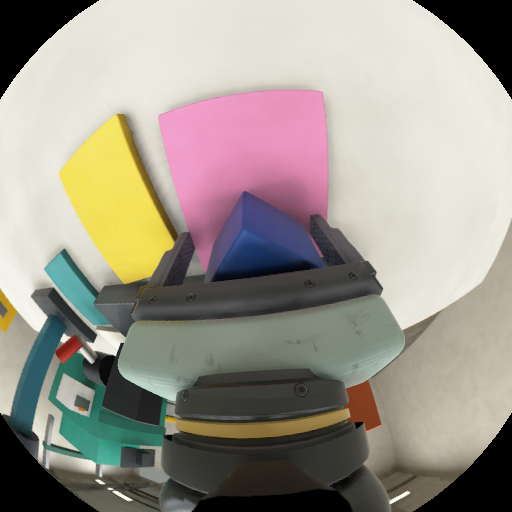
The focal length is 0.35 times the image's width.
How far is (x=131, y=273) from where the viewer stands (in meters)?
0.18

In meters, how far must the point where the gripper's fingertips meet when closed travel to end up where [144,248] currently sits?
0.11

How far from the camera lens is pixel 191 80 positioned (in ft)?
0.29

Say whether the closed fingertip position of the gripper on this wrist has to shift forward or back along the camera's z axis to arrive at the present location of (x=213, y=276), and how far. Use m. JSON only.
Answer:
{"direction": "back", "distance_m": 0.062}

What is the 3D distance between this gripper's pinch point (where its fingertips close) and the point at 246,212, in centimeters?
6.2

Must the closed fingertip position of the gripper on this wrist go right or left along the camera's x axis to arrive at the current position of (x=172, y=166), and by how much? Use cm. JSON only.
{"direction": "left", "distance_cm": 6.2}

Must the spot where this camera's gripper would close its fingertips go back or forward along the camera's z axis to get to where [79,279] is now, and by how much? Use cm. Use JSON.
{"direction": "forward", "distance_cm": 2.6}

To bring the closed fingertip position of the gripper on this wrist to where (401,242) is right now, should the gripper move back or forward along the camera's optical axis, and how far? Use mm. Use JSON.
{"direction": "forward", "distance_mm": 33}

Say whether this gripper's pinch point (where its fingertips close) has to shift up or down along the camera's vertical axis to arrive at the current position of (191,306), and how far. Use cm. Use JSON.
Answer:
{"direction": "down", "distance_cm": 4.3}

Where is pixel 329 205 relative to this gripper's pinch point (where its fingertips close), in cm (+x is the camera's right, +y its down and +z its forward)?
(7.8, -2.8, 0.2)

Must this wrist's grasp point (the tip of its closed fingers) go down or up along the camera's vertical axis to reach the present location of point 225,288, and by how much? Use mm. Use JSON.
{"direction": "down", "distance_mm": 36}

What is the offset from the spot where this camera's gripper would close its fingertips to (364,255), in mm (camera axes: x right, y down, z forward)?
(145, 22, 42)

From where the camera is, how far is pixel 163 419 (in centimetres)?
262.3

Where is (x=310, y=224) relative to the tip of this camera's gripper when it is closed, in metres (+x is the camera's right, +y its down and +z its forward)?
(0.054, -0.006, -0.006)

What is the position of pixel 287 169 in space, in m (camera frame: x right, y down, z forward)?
(0.025, -0.069, 0.131)

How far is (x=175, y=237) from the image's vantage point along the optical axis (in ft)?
0.55

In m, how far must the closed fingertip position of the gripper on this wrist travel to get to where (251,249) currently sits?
0.07

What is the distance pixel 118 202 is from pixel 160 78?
0.397 feet

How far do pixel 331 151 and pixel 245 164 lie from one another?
0.259 feet
